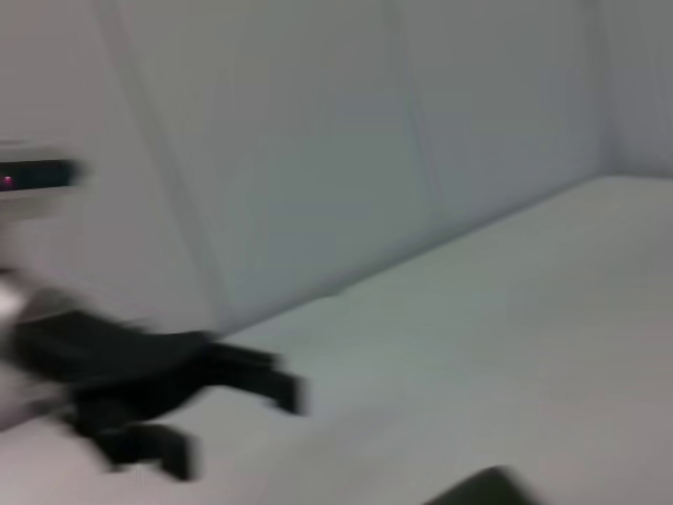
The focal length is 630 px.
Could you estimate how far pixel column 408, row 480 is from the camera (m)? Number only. 0.488
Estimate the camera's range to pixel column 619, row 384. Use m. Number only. 0.545
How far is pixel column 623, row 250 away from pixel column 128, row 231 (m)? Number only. 0.615
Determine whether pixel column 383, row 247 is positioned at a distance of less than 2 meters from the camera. Yes.
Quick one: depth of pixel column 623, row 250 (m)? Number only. 0.815
